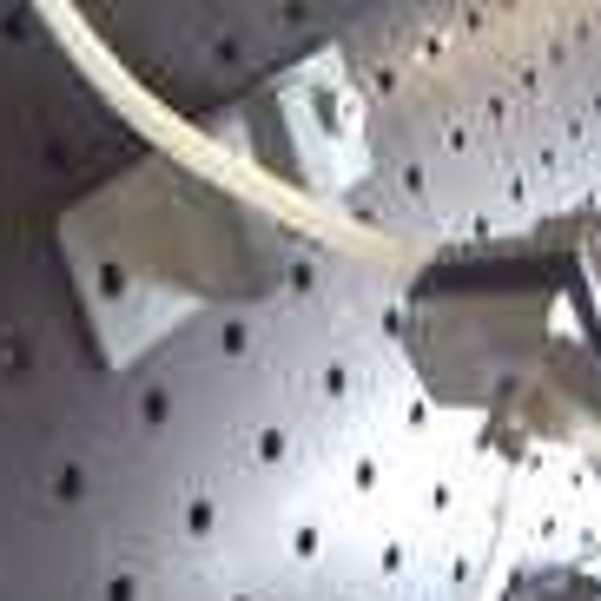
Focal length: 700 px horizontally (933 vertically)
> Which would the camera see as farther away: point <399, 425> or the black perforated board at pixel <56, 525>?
point <399, 425>
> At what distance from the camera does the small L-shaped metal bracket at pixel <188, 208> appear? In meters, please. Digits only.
0.153
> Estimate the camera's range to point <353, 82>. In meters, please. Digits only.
0.195
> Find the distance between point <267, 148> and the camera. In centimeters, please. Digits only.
15.7
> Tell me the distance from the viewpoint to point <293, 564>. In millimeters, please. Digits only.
185
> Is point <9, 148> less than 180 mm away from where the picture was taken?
Yes.
